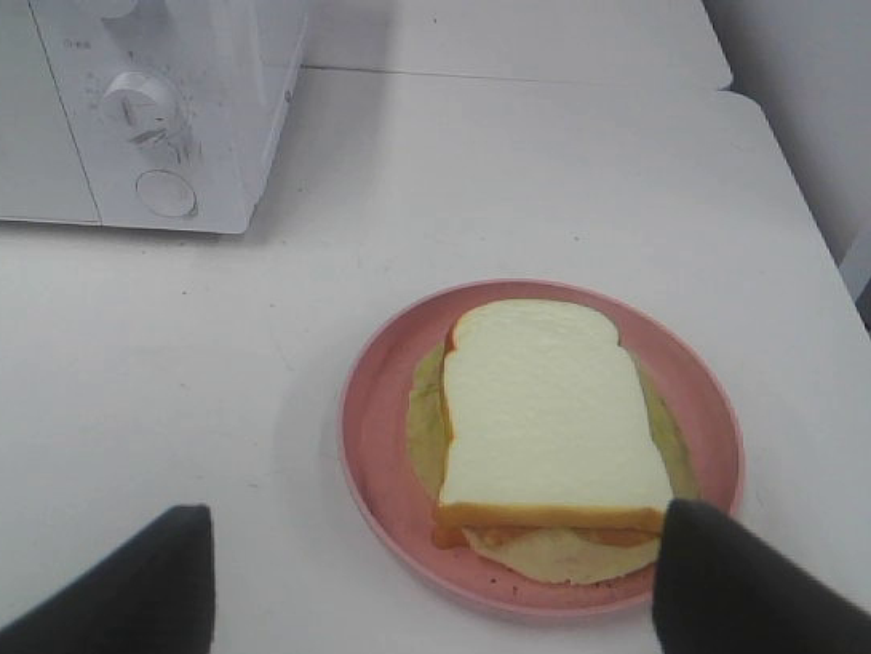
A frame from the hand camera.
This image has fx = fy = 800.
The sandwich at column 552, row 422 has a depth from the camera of 388 mm.
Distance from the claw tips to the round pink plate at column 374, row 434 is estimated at 314 mm.
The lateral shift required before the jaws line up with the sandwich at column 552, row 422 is 62 mm to the right.
